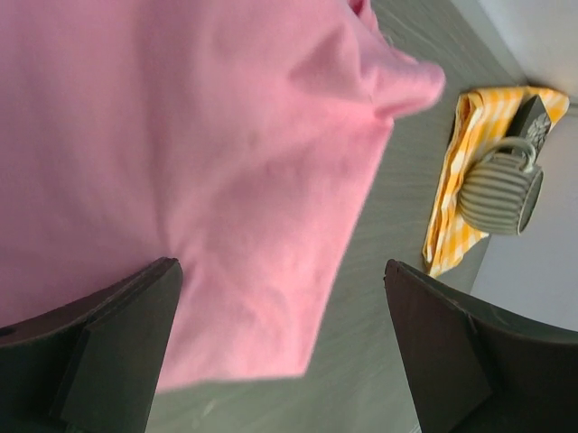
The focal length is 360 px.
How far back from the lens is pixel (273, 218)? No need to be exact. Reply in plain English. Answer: Around 16 cm.
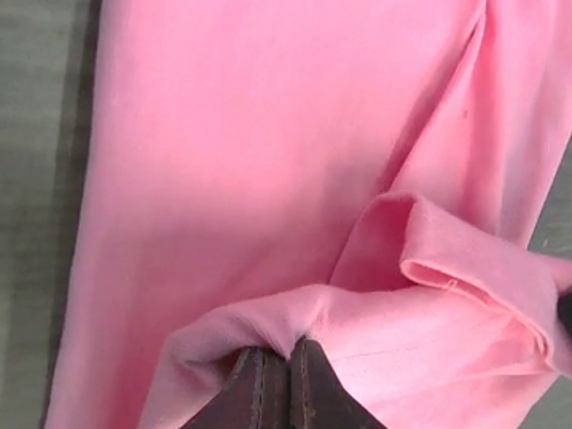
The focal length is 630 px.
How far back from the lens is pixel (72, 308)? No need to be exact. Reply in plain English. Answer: Around 16 cm.
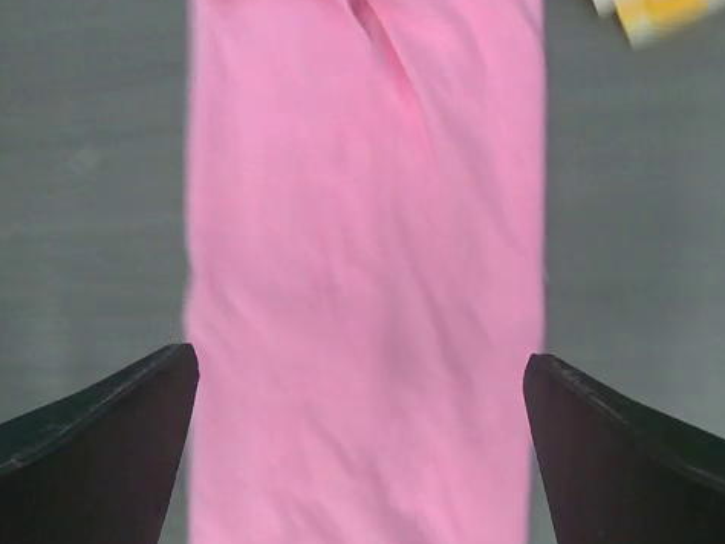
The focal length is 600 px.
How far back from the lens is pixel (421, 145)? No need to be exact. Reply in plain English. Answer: Around 34 cm.
